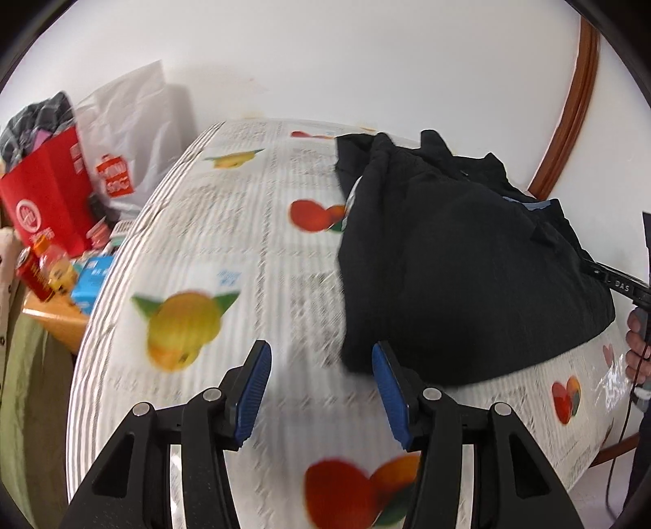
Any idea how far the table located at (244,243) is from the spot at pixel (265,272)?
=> Roughly 3.6 cm in a straight line.
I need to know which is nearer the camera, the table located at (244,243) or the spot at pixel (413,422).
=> The spot at pixel (413,422) is closest.
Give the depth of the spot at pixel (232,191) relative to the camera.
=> The camera is 24.6 cm from the spot at pixel (232,191).
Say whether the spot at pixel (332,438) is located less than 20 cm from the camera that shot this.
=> Yep.
